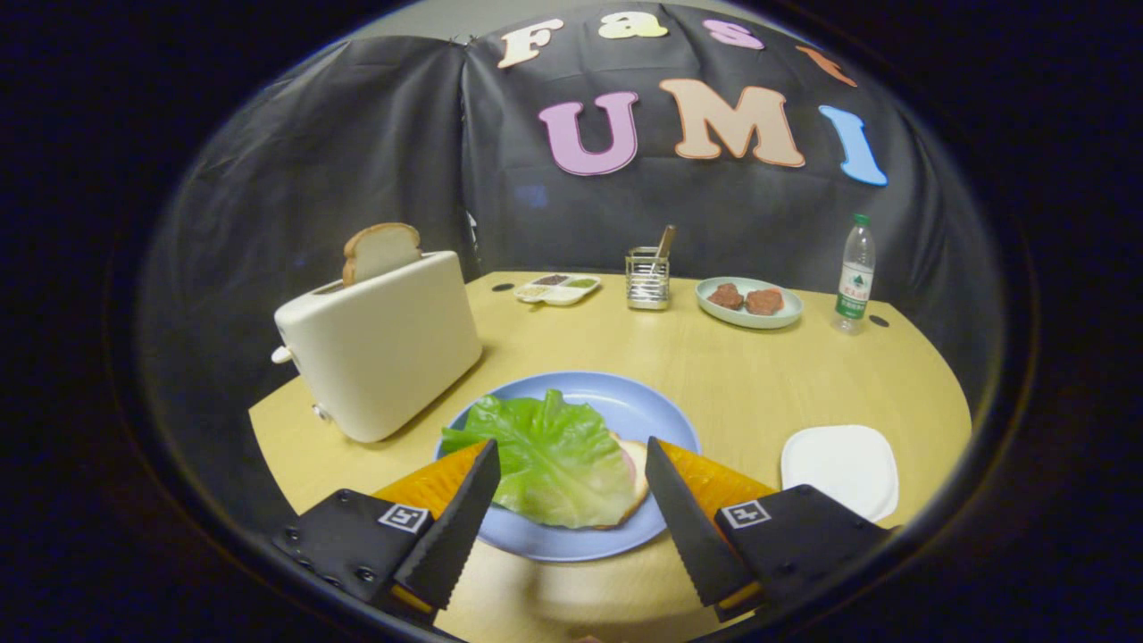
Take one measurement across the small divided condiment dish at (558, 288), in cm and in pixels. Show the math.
Physical span ~ 18.6 cm
Edges: (515, 289), (595, 289)
Span in the image = 595 - 515 = 80 px
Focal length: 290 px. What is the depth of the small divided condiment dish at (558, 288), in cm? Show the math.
Distance = focal length * physical span / span in the image = 290 * 18.6 / 80 = 67.4 cm
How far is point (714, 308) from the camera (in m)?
0.45
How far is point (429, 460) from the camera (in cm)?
23.6
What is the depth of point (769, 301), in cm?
46.2
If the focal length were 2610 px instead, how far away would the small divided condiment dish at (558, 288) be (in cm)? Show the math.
Distance = focal length * physical span / span in the image = 2610 * 18.6 / 80 = 606.8 cm
